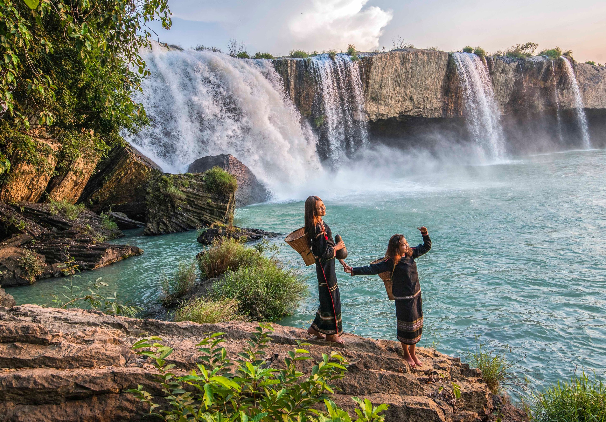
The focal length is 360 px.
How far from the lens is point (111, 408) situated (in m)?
2.10

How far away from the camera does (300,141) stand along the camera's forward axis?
935 inches

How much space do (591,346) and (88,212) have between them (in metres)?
12.7

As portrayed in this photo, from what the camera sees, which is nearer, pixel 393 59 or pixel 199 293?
pixel 199 293

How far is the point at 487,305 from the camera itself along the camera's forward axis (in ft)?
17.5

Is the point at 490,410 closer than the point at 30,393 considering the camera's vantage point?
No

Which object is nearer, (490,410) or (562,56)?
(490,410)

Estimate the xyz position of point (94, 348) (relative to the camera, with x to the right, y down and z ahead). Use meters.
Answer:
(-1.37, 0.90, 2.38)

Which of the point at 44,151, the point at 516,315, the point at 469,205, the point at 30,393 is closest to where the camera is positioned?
the point at 30,393

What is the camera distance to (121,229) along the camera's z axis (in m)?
12.7

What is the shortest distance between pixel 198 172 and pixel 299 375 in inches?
620

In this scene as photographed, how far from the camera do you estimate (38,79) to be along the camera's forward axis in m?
4.34

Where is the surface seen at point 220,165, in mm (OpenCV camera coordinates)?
(-3854, -2114, 16844)

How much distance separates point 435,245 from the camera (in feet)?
28.4

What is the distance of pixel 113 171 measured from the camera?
42.8 feet

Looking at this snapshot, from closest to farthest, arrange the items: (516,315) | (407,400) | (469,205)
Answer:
(407,400) < (516,315) < (469,205)

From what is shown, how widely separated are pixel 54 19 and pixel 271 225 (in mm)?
7768

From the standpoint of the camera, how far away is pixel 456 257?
757 centimetres

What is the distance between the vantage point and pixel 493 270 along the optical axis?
6.70m

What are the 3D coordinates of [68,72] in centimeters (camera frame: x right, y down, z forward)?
(-492, -290, 759)

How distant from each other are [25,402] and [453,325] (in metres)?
4.53

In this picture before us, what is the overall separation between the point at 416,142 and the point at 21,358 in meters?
31.6

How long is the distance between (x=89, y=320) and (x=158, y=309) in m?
2.75
